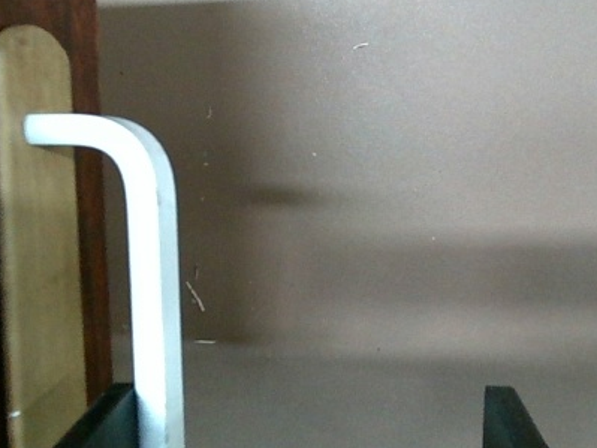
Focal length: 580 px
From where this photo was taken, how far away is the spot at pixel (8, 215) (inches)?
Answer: Roughly 6 inches.
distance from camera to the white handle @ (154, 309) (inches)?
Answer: Roughly 6 inches.
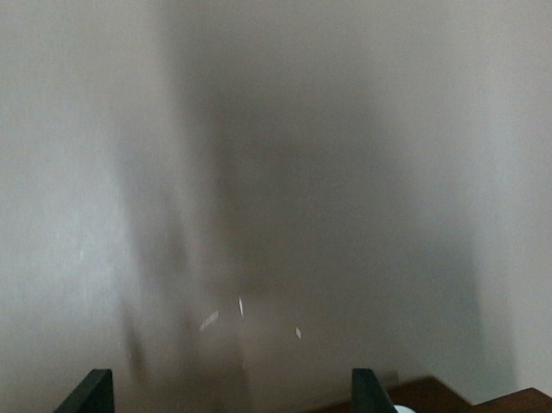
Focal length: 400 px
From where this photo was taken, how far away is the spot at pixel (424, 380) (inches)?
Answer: Roughly 12 inches.
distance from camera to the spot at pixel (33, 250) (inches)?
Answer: Roughly 10 inches.
